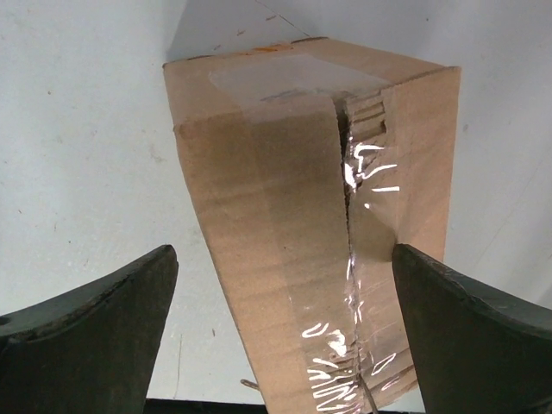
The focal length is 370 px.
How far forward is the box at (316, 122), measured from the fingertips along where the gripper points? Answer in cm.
1.0 cm

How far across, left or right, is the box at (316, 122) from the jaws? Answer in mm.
10 mm right

